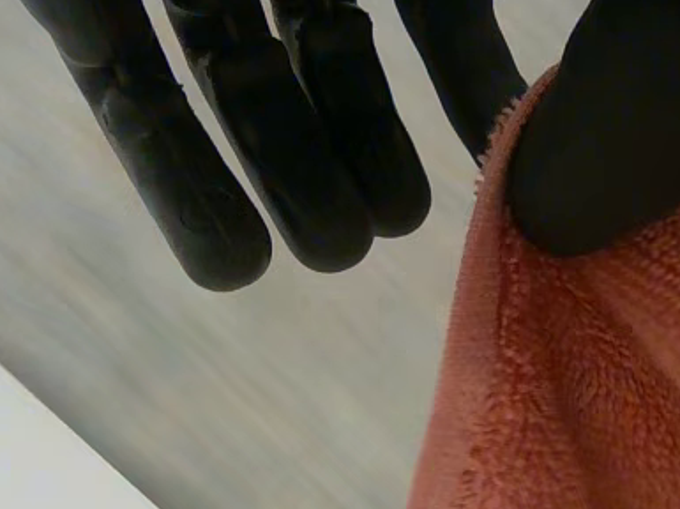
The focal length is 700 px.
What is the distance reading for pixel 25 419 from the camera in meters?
0.52

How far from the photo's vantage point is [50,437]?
0.52m

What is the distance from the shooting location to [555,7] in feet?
1.70

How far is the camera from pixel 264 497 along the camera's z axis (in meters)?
0.54

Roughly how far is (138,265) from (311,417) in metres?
0.17

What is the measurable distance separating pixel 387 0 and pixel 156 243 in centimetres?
25.1

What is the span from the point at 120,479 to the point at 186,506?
5.5 centimetres

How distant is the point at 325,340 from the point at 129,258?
0.16m

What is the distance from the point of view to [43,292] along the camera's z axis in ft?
1.77

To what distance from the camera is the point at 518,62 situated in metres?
0.52

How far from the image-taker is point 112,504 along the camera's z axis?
19.96 inches

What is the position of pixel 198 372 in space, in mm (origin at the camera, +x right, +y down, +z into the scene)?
(-106, 90, 538)

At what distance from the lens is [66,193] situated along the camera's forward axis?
1.761 feet

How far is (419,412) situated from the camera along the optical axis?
20.97 inches

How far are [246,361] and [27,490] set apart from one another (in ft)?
0.57

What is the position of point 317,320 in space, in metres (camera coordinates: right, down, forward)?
(-0.016, 0.051, 0.533)

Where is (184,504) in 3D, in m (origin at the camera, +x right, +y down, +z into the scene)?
(-0.119, 0.194, 0.542)

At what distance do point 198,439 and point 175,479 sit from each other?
37mm
